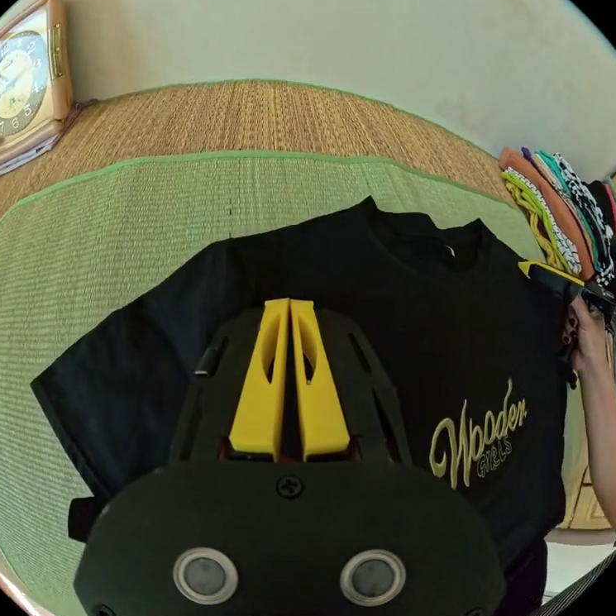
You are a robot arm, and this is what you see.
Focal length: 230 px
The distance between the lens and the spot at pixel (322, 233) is 0.209 m.
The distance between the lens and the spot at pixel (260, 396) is 0.073 m.
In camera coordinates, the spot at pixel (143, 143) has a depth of 0.214 m.
